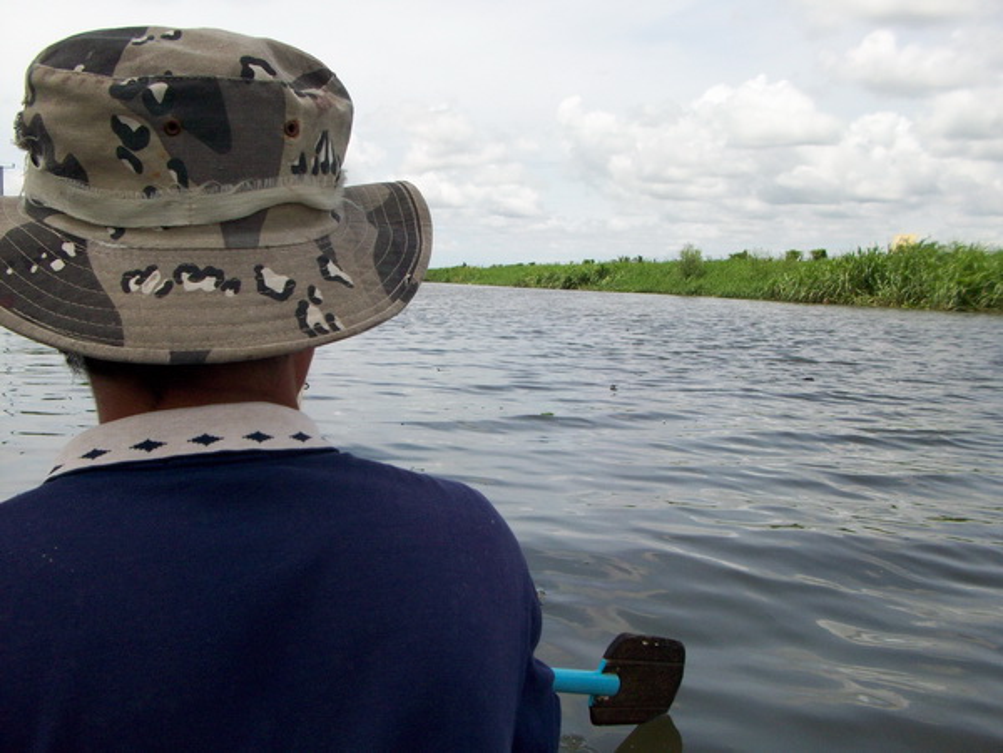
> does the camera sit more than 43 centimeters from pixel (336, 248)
yes
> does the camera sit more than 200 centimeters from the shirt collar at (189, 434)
no
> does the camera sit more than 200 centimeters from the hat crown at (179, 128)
no
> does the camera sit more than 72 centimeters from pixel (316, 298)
yes
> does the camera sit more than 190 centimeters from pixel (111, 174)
no
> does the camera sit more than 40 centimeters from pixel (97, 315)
yes
